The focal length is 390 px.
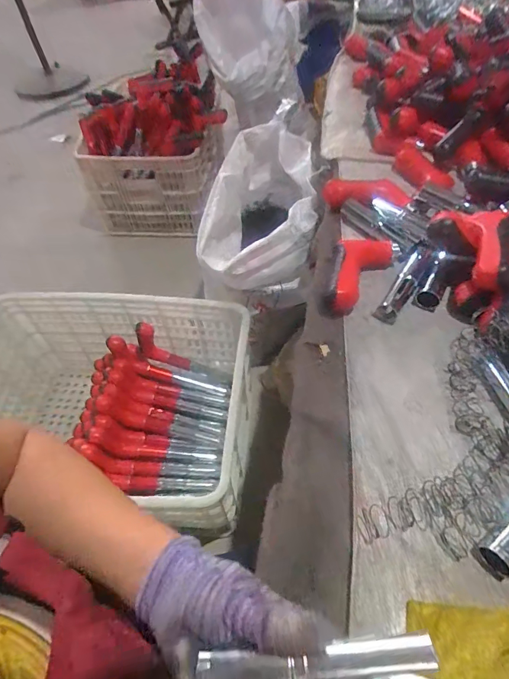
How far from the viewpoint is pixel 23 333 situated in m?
0.97

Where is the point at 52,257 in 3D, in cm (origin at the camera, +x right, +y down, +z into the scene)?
(-84.5, -34.4, 161.8)

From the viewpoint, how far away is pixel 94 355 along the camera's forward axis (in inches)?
41.04

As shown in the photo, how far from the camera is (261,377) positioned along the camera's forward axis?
1.13 meters

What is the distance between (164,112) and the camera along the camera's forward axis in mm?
1185

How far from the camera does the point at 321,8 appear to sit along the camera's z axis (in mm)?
1560

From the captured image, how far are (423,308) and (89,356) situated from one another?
34.29 inches

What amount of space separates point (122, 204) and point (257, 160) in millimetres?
610

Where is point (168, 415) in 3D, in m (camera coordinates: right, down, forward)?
(-0.208, 0.184, 0.934)

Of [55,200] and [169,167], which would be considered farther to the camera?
[55,200]

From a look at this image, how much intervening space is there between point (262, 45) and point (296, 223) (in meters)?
0.73

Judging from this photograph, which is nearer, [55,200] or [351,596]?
[351,596]

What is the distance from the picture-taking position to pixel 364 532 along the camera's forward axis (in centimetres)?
34.3

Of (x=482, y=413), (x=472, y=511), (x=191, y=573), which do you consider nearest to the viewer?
(x=191, y=573)

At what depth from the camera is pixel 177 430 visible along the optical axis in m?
0.92

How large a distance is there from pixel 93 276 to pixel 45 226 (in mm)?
258

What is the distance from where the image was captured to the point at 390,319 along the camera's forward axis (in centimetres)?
47.6

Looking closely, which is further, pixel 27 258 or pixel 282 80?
pixel 27 258

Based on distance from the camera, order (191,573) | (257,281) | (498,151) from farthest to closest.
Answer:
(257,281) → (498,151) → (191,573)

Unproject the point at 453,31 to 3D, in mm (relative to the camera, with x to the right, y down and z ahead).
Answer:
(433, -672, 841)

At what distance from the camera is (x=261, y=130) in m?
0.95

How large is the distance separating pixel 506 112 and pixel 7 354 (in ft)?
3.51

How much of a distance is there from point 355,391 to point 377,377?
0.115 ft
